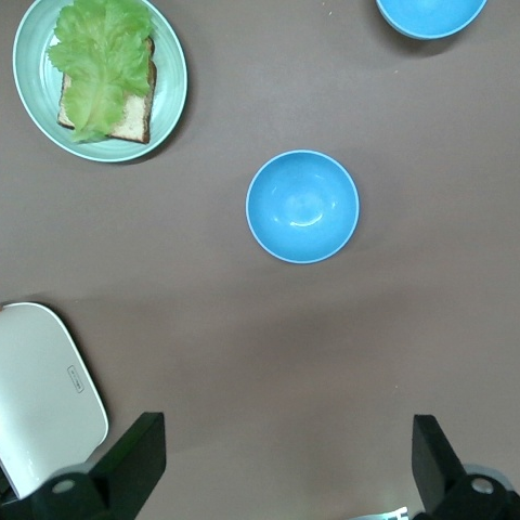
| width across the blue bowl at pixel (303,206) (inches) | 5.4 |
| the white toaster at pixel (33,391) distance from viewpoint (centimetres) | 48.5 |
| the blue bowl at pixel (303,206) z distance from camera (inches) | 21.4 |
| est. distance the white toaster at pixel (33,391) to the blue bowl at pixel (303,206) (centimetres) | 39.0 |
